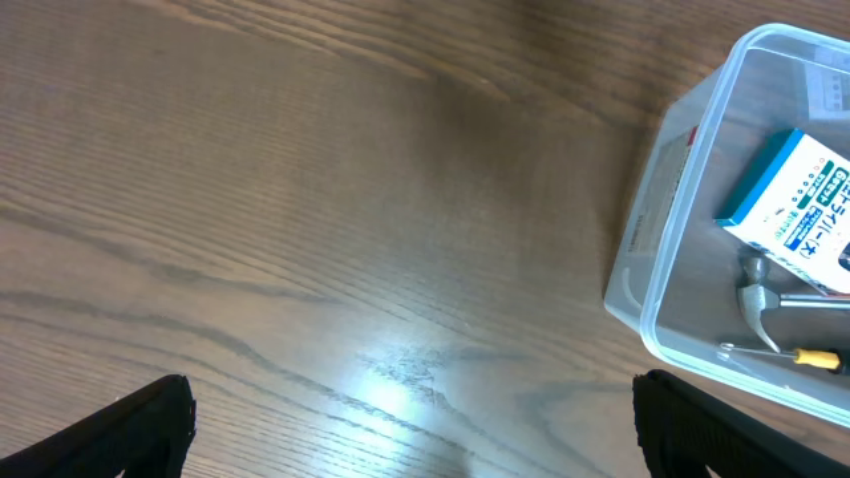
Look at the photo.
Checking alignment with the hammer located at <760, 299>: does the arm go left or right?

right

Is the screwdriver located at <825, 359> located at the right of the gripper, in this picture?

yes

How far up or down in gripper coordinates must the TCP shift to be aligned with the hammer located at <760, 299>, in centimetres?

down by 10.3 centimetres

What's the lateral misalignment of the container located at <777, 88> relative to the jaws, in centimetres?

right by 23.9 centimetres

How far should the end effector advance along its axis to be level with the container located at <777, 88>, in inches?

9.4 inches

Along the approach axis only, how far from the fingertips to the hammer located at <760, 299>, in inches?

7.5 inches

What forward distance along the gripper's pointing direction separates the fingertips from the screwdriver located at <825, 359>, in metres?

0.164 metres

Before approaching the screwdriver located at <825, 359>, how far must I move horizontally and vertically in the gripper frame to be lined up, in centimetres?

right by 28.1 centimetres and down by 13.6 centimetres

